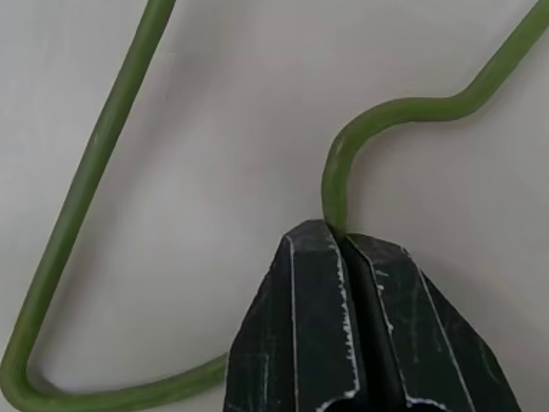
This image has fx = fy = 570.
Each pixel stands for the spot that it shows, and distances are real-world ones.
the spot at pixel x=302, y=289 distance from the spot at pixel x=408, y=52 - 5.7 cm
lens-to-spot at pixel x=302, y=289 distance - 6.9 cm
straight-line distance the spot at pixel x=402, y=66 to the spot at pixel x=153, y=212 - 5.5 cm
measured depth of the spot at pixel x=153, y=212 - 11.0 cm
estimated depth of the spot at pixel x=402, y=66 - 10.5 cm
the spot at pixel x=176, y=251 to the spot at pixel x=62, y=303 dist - 2.4 cm
